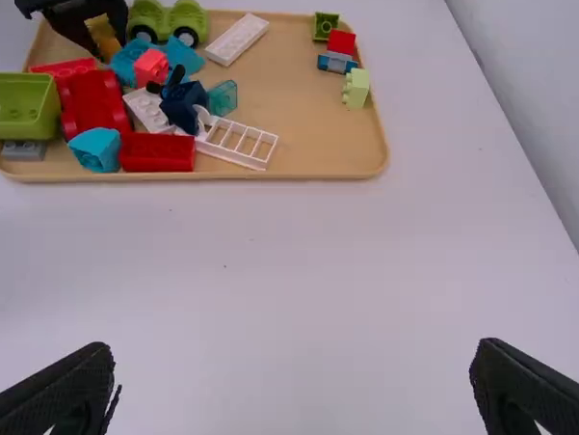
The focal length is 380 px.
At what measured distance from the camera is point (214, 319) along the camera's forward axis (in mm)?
297

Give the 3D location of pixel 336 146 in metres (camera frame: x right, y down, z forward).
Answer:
(0.051, -0.076, 0.405)

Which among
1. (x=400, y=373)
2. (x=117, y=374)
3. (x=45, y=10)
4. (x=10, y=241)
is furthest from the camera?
(x=45, y=10)

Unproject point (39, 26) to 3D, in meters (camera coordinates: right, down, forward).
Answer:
(-0.289, -0.221, 0.440)

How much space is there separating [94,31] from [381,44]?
0.355m

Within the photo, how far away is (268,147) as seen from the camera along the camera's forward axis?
38.9cm

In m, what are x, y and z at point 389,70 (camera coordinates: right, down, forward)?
(0.130, -0.189, 0.489)

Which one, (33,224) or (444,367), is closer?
(444,367)

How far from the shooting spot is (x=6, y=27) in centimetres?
45.0

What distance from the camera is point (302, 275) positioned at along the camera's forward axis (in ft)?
1.067

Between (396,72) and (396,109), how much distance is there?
7.0 cm

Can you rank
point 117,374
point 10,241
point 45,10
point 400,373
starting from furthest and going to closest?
1. point 45,10
2. point 10,241
3. point 400,373
4. point 117,374

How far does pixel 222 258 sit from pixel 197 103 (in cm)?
15.2

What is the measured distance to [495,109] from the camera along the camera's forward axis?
0.474 meters

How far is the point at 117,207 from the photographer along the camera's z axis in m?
0.340

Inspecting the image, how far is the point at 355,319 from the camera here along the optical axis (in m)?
0.310

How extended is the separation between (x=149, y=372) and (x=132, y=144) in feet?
0.650

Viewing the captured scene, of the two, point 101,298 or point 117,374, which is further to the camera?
point 101,298

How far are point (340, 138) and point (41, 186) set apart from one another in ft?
0.965

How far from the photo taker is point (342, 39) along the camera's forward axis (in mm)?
459

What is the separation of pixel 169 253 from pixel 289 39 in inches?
12.97

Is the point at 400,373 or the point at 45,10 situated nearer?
the point at 400,373

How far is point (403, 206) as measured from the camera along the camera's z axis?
376mm
